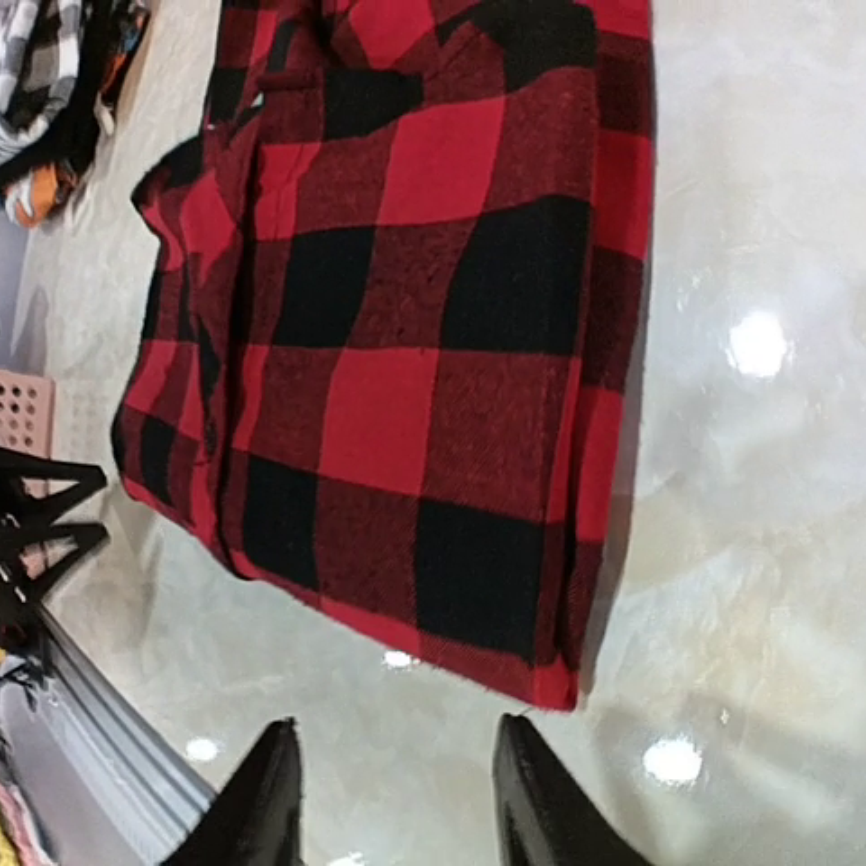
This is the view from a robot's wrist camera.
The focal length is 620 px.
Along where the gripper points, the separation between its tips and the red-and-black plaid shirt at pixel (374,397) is 4.1 inches.
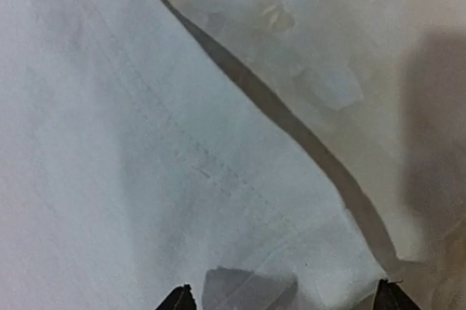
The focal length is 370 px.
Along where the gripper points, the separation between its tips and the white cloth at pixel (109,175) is 1.4 inches.
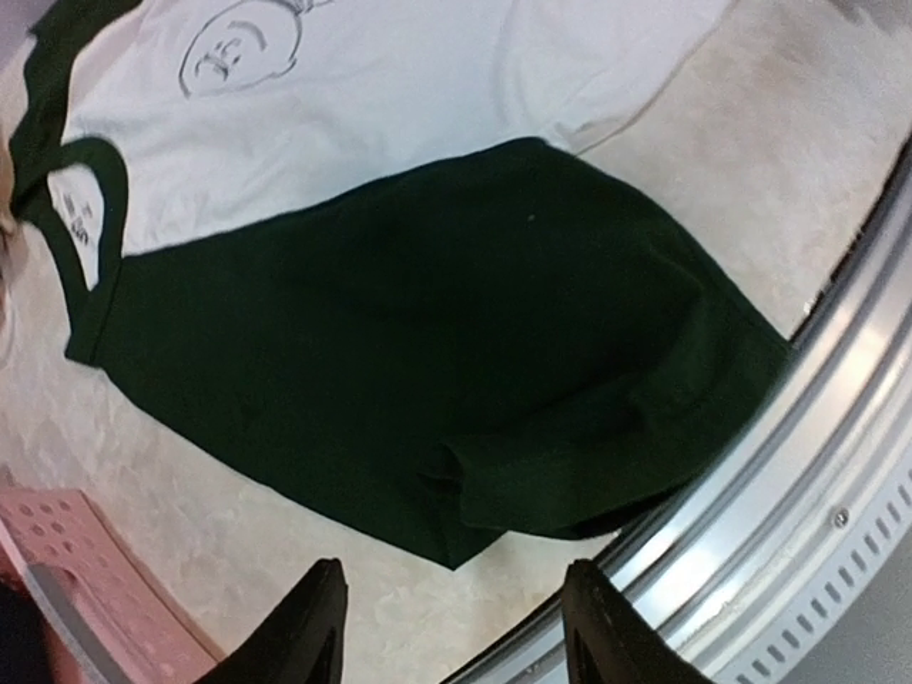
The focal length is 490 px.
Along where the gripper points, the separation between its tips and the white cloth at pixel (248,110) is 8.7 inches.
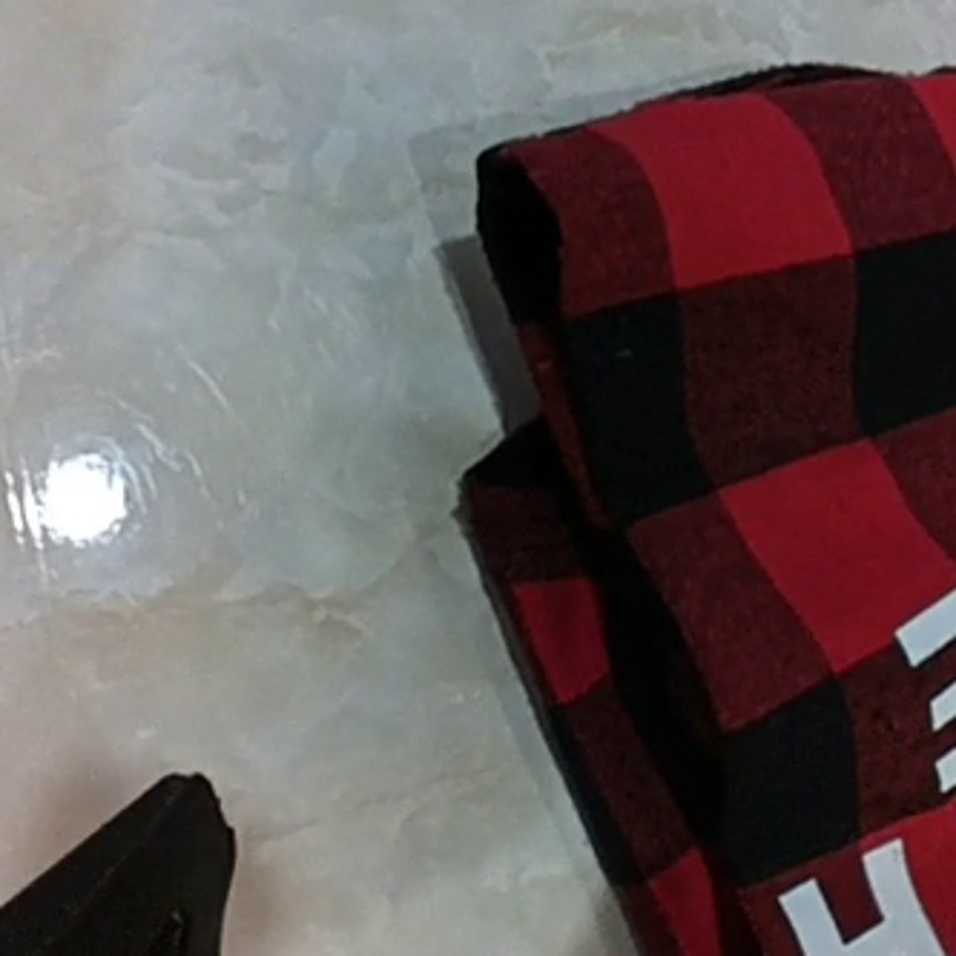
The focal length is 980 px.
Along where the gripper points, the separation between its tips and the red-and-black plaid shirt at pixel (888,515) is 3.4 inches.
